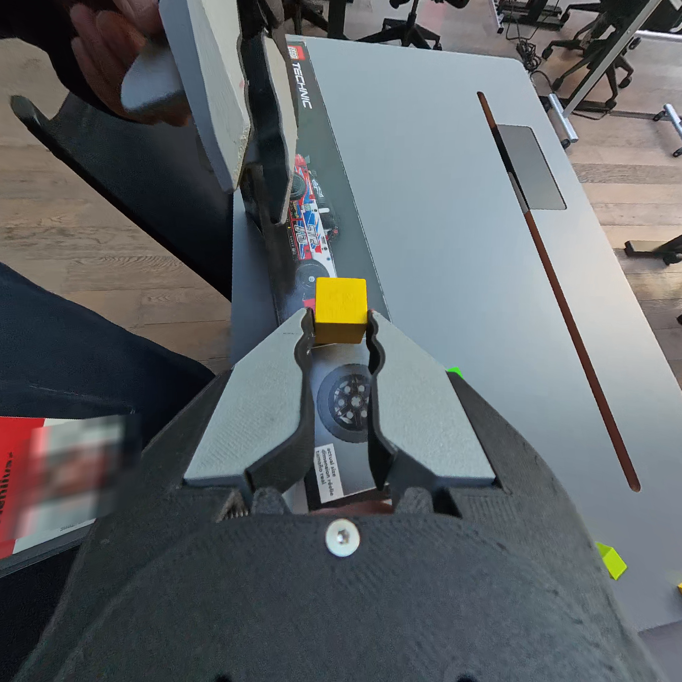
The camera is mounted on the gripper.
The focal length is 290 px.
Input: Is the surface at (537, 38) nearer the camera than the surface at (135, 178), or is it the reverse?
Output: The surface at (135, 178).
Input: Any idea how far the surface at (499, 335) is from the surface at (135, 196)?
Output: 61.2 cm.
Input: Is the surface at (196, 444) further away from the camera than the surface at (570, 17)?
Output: No.
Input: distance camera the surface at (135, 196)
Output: 42.1 cm.
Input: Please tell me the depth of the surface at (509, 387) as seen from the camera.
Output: 46.0 cm.
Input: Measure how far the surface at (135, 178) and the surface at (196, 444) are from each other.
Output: 50.6 cm.
